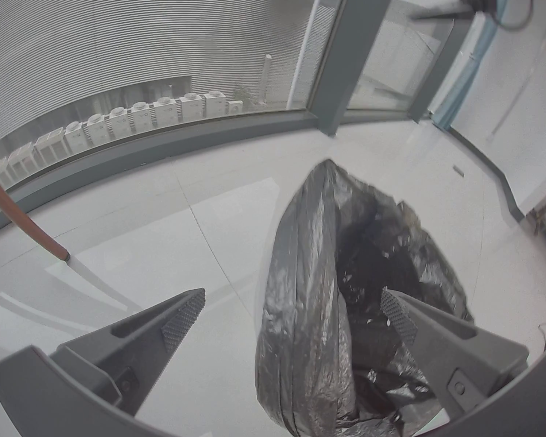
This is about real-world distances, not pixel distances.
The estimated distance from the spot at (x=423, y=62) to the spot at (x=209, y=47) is 67.3 inches.
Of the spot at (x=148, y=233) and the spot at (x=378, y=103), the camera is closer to the spot at (x=148, y=233).
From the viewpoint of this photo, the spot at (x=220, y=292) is 13.5 inches away.
